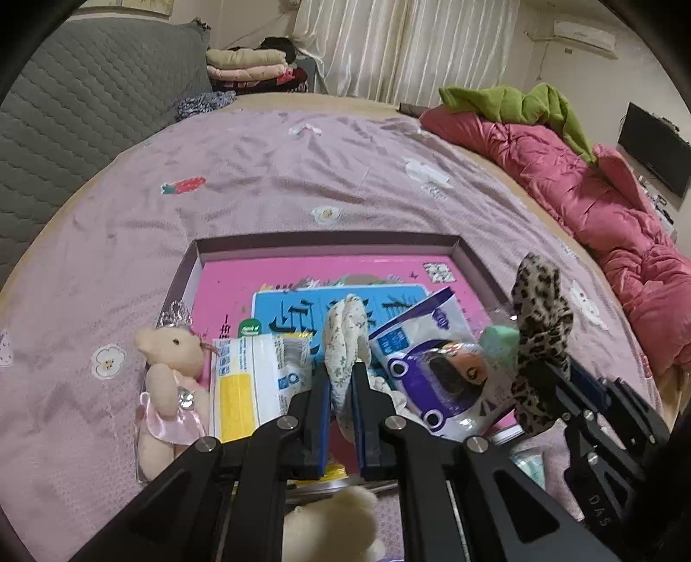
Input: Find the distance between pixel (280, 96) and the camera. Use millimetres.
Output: ~1055mm
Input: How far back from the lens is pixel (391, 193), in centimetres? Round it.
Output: ~37cm
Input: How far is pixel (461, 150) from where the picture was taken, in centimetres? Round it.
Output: ~72cm
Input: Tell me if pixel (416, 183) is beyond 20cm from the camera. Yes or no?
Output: Yes
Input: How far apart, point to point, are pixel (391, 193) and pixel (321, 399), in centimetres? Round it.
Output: ~35cm
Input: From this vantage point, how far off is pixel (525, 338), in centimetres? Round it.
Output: ~12cm
